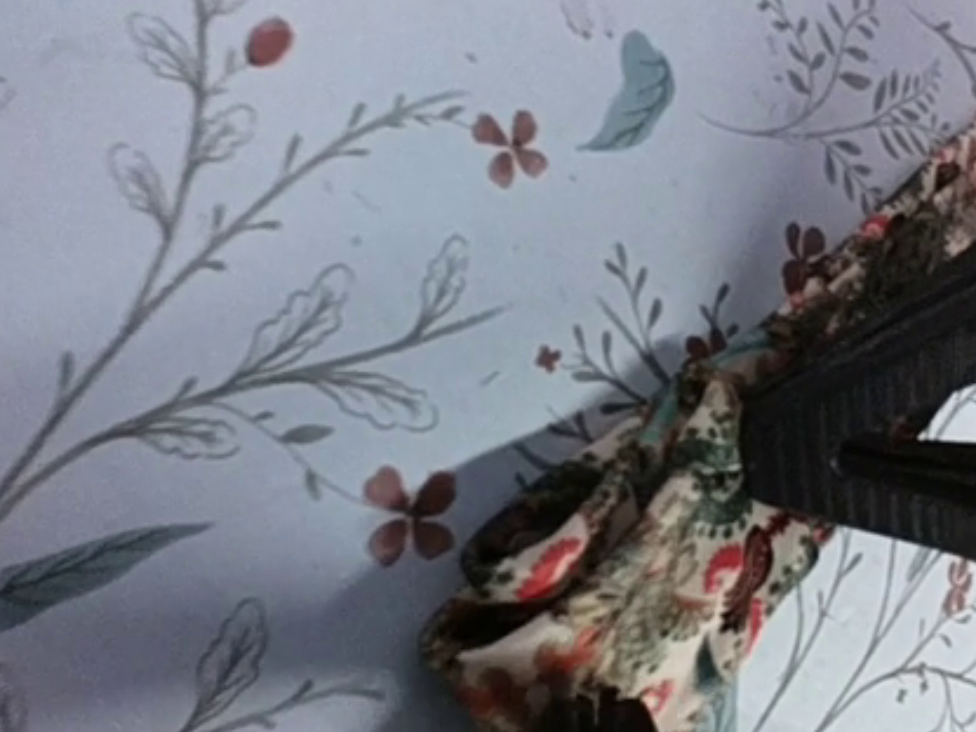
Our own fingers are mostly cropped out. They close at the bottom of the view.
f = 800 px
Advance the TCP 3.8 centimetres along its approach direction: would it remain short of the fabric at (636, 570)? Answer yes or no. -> No
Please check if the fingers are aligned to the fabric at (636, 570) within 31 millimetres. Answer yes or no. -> Yes
